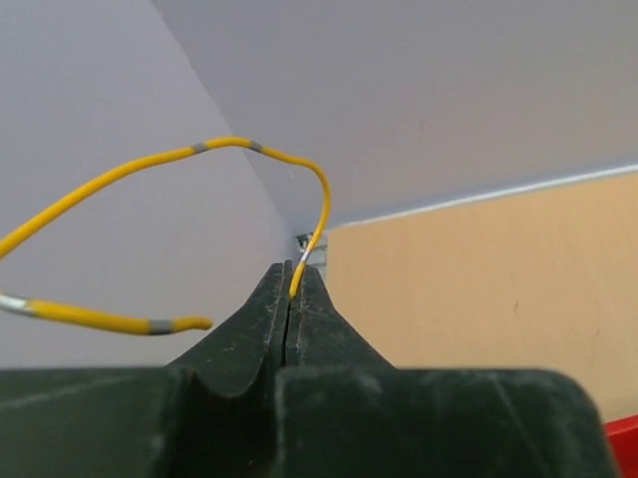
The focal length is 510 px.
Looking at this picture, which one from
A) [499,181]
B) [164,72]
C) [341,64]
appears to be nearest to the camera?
[164,72]

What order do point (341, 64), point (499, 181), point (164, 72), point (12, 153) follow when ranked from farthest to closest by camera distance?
1. point (499, 181)
2. point (341, 64)
3. point (164, 72)
4. point (12, 153)

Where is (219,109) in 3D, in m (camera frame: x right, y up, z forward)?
(-0.112, 0.146, 0.569)

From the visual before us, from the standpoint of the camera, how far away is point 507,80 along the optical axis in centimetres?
52.8

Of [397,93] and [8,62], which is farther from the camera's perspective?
[397,93]

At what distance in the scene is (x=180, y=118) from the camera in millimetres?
483

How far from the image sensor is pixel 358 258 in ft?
2.168

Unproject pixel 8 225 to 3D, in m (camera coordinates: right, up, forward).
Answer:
(-0.173, 0.007, 0.282)

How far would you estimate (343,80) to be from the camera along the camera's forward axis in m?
0.537

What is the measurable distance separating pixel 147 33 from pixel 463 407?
0.493 metres

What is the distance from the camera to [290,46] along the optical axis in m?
0.508

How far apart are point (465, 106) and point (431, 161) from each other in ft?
0.279

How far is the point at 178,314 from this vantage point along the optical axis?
42.4 cm

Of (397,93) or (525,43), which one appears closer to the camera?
(525,43)

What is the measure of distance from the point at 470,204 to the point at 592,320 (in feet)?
0.671

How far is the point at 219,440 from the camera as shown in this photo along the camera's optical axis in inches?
1.93

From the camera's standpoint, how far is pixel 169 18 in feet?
1.594

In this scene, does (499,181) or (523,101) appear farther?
(499,181)

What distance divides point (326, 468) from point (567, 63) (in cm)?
57.3

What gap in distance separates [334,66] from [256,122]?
0.382 ft

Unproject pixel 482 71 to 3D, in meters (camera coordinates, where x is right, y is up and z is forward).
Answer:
(0.169, 0.173, 0.521)

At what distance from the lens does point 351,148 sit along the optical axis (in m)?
0.610

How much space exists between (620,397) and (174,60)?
0.519 metres
